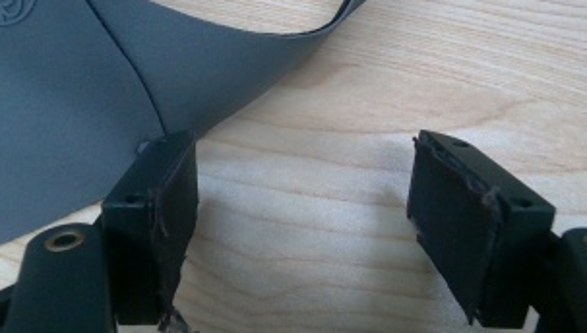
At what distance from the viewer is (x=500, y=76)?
0.456 feet

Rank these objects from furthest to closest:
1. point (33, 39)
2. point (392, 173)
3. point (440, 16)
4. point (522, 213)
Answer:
point (440, 16) → point (392, 173) → point (33, 39) → point (522, 213)

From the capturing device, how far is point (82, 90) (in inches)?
3.90

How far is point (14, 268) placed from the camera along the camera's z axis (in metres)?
0.104

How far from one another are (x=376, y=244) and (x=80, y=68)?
85 millimetres

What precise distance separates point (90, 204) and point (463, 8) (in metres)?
0.139

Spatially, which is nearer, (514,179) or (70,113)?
(514,179)

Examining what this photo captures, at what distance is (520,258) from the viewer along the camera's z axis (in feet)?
0.233

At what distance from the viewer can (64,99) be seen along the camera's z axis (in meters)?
0.100

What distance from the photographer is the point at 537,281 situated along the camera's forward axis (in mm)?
72

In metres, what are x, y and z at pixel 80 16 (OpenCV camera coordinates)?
(-0.047, -0.033, 0.089)

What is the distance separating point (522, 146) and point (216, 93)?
9.0 cm

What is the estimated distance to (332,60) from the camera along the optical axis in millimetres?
137

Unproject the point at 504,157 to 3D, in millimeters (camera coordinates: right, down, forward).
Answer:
(60, -3, 126)

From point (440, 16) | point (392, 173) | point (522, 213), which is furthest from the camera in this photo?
point (440, 16)

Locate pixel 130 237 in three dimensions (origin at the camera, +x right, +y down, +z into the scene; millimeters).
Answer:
(-26, 11, 67)

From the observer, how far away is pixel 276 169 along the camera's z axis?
4.69 inches

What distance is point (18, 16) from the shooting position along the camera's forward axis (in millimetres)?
87

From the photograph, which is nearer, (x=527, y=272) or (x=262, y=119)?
(x=527, y=272)

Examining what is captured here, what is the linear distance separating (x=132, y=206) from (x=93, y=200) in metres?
0.051

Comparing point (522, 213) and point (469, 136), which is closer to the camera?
point (522, 213)

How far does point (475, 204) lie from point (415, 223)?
3.9 cm

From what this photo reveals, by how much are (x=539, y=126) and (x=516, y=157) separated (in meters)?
0.015
